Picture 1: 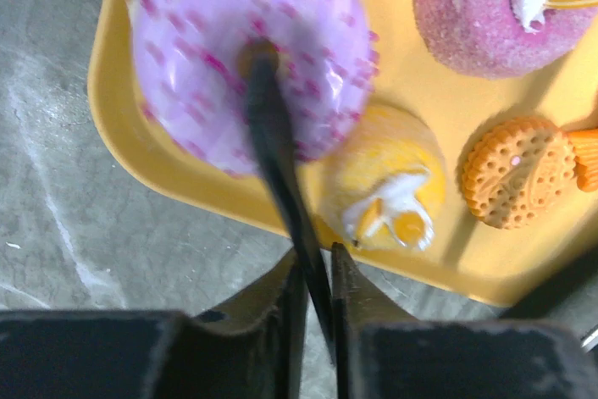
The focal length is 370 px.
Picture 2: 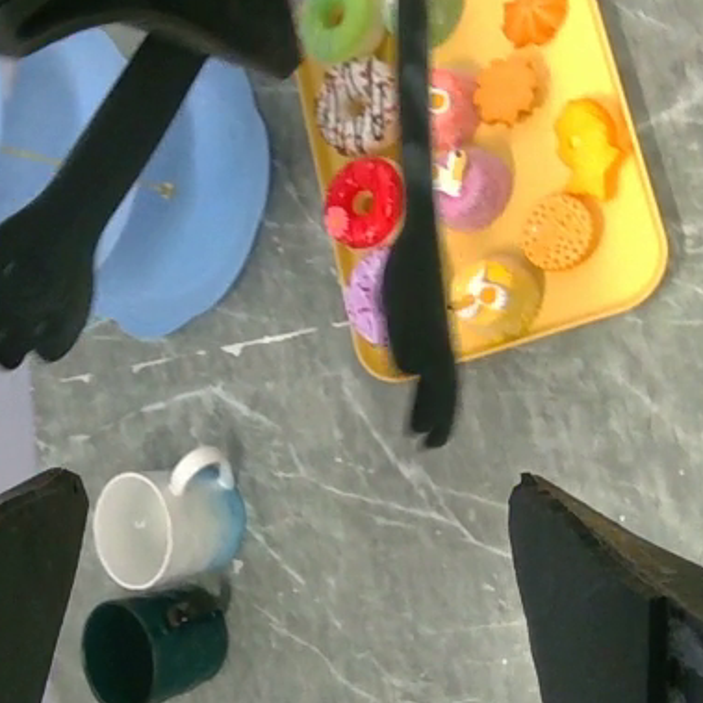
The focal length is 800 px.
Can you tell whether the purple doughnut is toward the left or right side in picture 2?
right

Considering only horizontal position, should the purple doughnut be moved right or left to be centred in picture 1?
right

